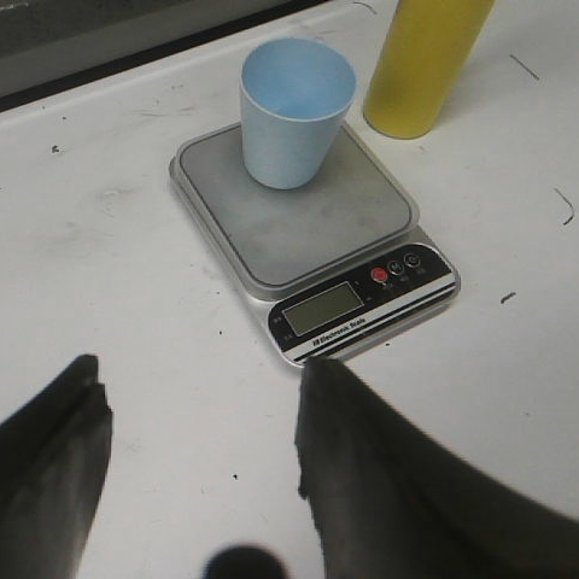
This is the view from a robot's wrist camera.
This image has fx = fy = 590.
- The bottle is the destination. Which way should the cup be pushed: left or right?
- Right.
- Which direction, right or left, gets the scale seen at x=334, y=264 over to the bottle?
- Right.
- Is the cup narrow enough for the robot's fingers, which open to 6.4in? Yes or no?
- Yes.
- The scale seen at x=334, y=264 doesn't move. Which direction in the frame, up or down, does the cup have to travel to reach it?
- Down.
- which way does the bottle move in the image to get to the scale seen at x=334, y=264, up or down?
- Down.
